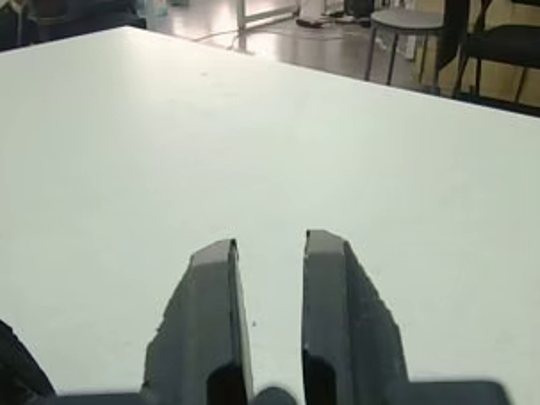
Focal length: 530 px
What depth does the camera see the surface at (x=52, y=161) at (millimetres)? 474mm
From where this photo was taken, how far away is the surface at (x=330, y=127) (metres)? 0.54m
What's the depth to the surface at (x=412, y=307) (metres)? 0.29m
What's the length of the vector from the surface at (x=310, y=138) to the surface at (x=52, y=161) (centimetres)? 23cm
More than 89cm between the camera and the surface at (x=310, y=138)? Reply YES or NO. NO
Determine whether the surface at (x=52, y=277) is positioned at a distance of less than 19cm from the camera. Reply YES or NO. NO
